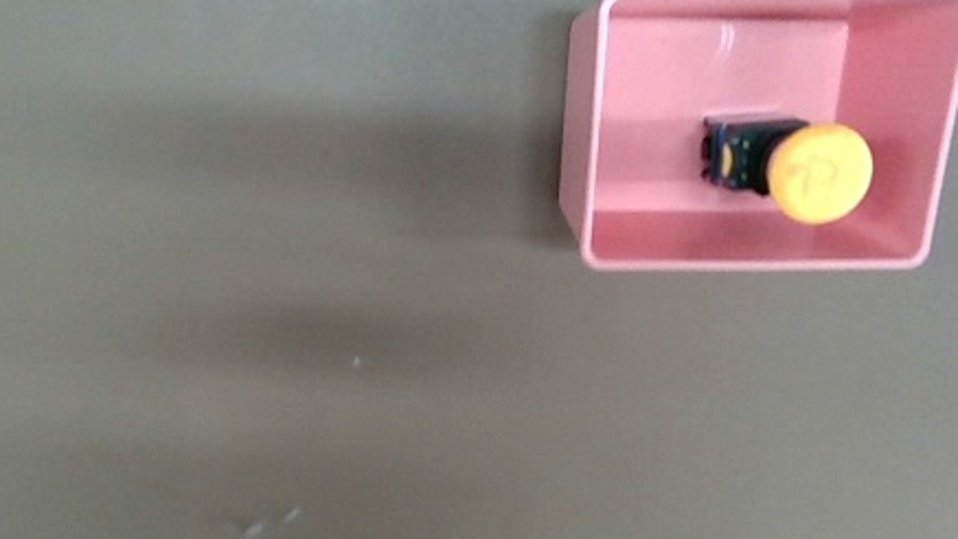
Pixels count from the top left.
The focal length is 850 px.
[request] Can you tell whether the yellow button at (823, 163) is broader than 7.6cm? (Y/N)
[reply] N
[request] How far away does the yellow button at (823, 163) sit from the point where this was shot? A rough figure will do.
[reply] 13in
